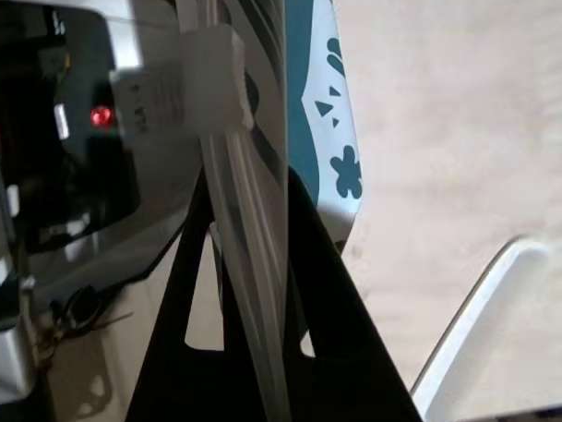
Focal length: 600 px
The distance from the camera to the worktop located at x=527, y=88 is 28 centimetres.
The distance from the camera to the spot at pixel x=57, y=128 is 75 centimetres.
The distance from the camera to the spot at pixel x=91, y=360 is 108 centimetres.
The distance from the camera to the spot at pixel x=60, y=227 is 83 centimetres.
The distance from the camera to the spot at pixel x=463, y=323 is 29 centimetres.
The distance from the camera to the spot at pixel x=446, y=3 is 26 centimetres.
